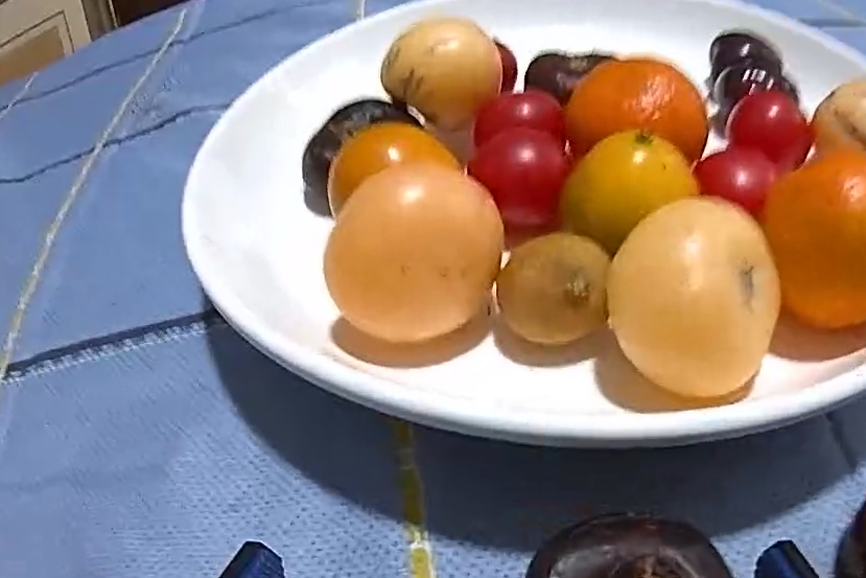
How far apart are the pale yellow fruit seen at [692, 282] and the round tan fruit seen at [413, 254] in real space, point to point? approx. 6.0 cm
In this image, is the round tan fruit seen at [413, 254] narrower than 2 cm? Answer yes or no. no
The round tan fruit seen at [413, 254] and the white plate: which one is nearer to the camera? the round tan fruit
